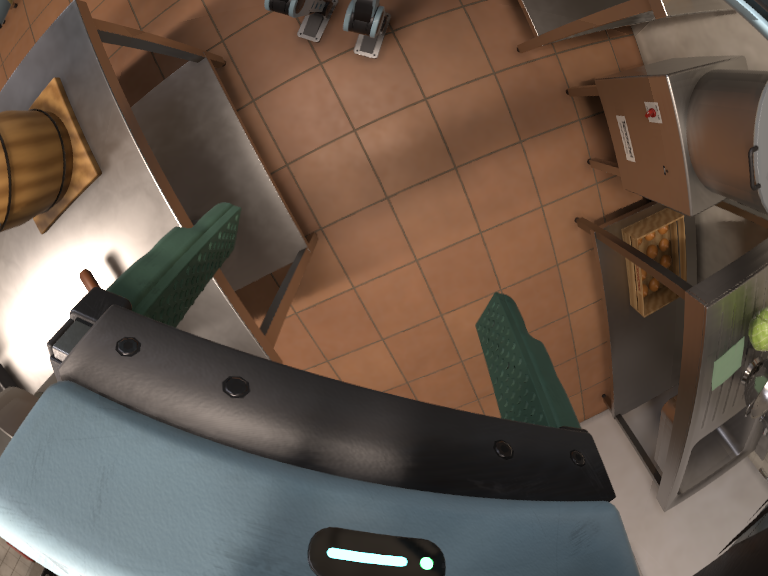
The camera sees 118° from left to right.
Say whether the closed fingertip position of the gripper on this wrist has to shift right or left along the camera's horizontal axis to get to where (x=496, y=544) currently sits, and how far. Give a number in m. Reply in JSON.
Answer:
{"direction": "right", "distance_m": 0.025}

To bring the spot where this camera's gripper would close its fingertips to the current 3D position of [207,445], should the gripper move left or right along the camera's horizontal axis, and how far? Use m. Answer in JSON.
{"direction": "left", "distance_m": 0.018}

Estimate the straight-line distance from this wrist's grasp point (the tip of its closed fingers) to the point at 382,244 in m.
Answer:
1.405

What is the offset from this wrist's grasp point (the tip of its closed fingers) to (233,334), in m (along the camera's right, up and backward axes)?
(-0.291, -0.100, -0.540)

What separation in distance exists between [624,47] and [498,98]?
2.293 feet

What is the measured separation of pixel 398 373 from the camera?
184.1cm

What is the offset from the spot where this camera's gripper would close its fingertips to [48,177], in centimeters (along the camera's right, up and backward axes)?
(-57.6, 18.5, -28.8)

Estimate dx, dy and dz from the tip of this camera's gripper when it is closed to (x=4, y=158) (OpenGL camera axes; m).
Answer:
(-0.574, 0.191, -0.178)

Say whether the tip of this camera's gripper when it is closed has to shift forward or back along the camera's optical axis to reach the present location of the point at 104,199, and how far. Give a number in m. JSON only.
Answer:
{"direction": "forward", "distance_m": 0.408}

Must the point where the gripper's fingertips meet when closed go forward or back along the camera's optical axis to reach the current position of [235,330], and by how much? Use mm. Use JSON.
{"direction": "forward", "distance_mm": 536}

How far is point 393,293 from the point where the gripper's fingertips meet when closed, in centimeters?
149.5

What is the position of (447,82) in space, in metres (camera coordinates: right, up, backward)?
(0.243, 0.788, -1.264)

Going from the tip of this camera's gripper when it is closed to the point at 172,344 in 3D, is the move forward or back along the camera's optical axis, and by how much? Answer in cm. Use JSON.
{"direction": "back", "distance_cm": 9.5}

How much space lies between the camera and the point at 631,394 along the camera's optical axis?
1.744 metres

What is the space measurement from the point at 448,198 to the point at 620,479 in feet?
5.952

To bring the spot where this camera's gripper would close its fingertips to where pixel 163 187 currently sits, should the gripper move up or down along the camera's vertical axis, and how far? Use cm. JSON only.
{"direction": "up", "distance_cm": 17.3}

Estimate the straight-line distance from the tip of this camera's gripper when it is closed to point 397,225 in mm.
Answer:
1384

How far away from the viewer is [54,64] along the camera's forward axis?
428 millimetres

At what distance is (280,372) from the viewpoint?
0.205ft

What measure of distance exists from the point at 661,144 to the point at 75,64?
143.4 centimetres
